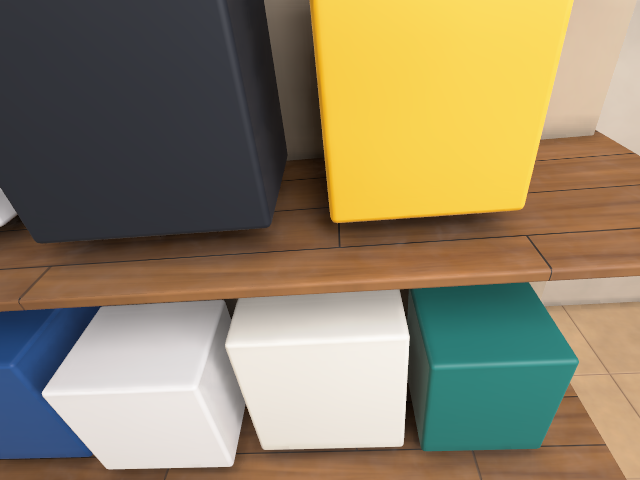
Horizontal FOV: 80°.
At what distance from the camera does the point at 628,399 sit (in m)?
1.34

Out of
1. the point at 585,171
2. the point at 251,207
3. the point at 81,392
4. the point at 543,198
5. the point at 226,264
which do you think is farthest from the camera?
the point at 81,392

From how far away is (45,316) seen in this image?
0.69 metres

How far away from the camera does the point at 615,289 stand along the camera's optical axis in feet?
5.43

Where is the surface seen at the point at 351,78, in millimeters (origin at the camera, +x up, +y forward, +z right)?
(149, 350, 29)

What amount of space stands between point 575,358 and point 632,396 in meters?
1.13

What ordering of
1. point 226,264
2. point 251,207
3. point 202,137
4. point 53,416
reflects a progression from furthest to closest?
1. point 53,416
2. point 226,264
3. point 251,207
4. point 202,137

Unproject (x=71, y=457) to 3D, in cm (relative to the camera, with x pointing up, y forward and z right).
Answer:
(-45.7, 79.7, -52.2)

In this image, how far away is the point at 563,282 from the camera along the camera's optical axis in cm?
164.0

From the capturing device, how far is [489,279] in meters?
0.41

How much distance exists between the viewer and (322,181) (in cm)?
62.2

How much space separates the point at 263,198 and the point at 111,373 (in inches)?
17.04

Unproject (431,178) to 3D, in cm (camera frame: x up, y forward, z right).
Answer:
(6.6, 40.6, 11.9)

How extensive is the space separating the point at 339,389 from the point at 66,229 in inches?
18.07

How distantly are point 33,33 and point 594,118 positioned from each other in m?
0.79

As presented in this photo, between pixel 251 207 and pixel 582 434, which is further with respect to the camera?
pixel 582 434

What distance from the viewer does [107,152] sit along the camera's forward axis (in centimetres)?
39.8

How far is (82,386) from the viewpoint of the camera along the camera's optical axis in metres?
0.61

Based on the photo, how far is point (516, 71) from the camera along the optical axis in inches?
13.53

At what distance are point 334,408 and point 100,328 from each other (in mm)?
458

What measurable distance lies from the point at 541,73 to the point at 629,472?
1.39m

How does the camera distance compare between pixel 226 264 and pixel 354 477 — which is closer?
pixel 226 264
